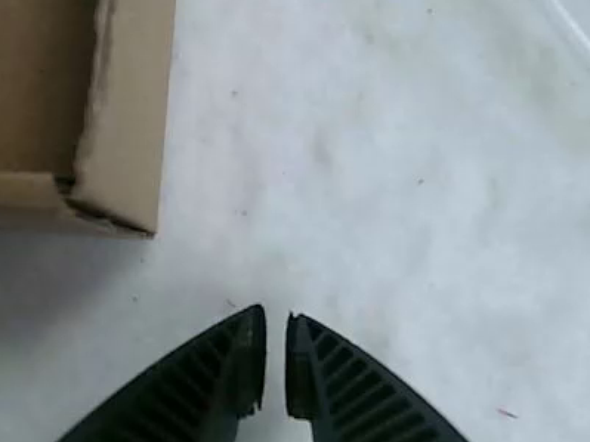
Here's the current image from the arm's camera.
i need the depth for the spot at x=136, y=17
11.7 cm
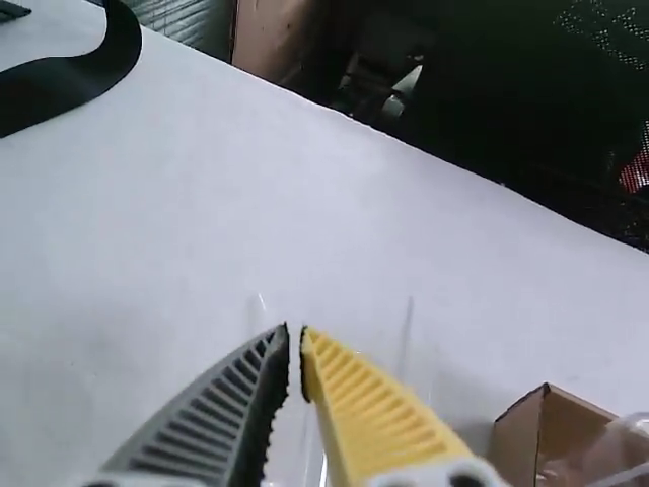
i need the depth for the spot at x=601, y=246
42.0 cm
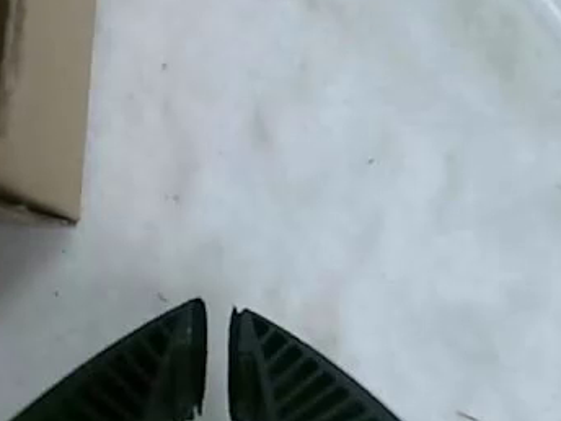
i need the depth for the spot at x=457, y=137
15.9 cm
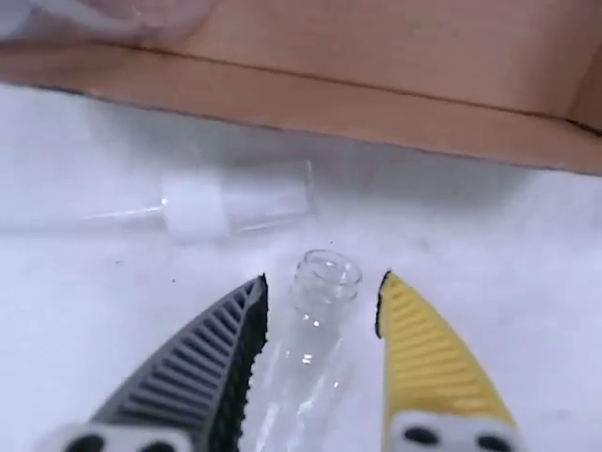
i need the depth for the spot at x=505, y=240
14.7 cm
